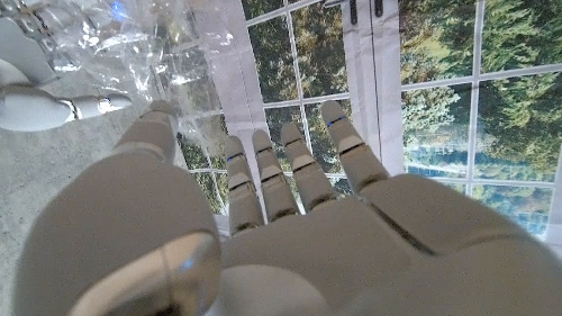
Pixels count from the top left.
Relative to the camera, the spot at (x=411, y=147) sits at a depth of 59.1 cm.
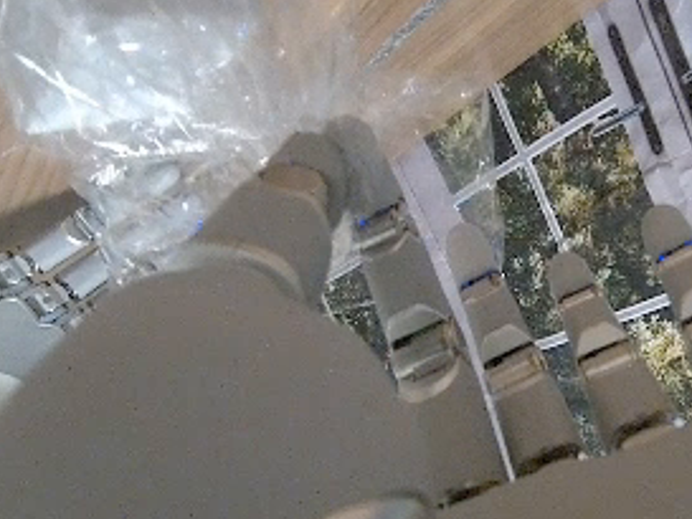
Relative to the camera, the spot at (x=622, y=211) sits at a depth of 55.5 cm.
